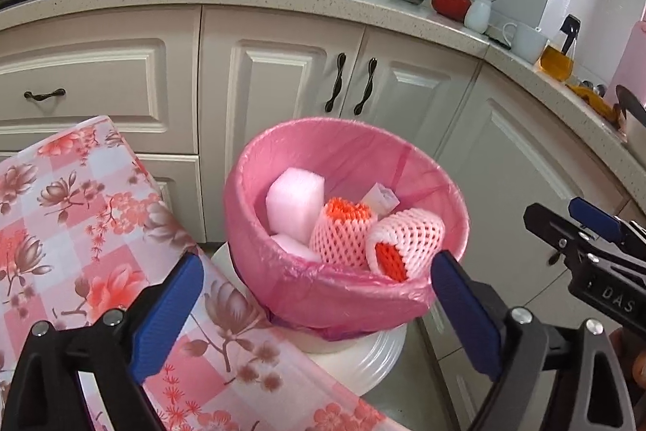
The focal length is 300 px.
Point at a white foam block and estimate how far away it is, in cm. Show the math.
Position in the image: (295, 195)
Edges: (282, 233), (306, 170)
Span in pixels = sqrt((306 - 282)^2 + (233 - 170)^2) = 67 px
Physical span: about 8.2 cm
Depth = focal length * physical span / span in pixels = 300 * 8.2 / 67 = 36.7 cm
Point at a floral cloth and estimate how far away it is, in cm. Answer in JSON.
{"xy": [84, 204], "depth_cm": 25.9}
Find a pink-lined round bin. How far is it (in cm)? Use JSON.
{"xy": [333, 302], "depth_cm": 19.9}
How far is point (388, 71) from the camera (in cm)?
56.7
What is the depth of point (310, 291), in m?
0.195
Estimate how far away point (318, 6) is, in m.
0.428
